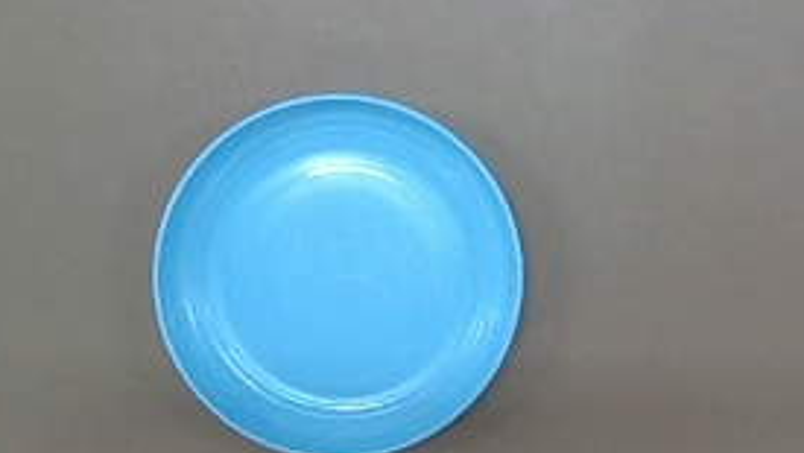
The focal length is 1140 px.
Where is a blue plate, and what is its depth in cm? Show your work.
Position in the image: (337, 258)
Edges: (153, 276), (521, 276)
Size in the image = 521 - 153 = 368 px
Actual size ≈ 19.8 cm
Distance from the camera = focal length × actual size / size in the image = 1140 × 19.8 / 368 = 61.3 cm
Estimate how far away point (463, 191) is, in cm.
62.6
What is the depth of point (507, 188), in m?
0.638
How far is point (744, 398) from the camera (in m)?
0.644
